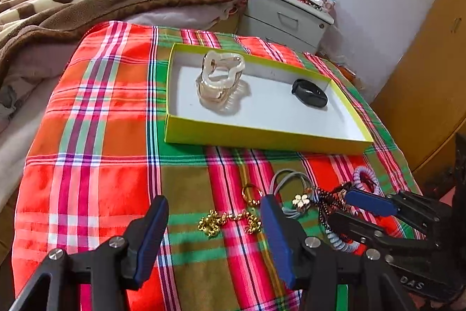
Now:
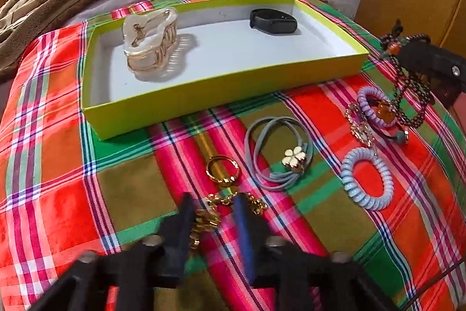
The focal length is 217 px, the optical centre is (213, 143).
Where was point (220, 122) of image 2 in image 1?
[257, 161]
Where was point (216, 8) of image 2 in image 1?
[270, 67]
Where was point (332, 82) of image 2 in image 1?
[338, 156]
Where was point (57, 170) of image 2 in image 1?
[121, 150]
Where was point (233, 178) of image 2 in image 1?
[258, 202]
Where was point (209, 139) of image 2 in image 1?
[247, 171]
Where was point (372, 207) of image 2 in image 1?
[343, 250]
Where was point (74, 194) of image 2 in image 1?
[137, 175]
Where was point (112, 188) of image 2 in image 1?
[170, 181]
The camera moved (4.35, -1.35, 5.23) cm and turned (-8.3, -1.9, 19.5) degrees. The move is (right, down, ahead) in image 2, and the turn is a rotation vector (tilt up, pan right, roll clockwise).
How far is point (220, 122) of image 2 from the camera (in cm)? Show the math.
Match in image 1: (257, 161)
Lens distortion: small
Without the rotation = (257, 161) rotated by (8.3, 1.9, -19.5) degrees = (263, 113)
Parallax in x = 263 - 220 = 43 px
Pixels from centre = 263 - 213 = 50 px
Depth = (focal length · move right - pixels from centre · move ahead) / parallax = (217 · 4.35 - 50 · 5.23) / 43 = (943.95 - 261.5) / 43 = 682.45 / 43 = 15.9 cm
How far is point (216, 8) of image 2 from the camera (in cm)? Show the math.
Match in image 1: (270, 67)
Lens distortion: too large to triangulate
Depth ≈ 23.7 cm
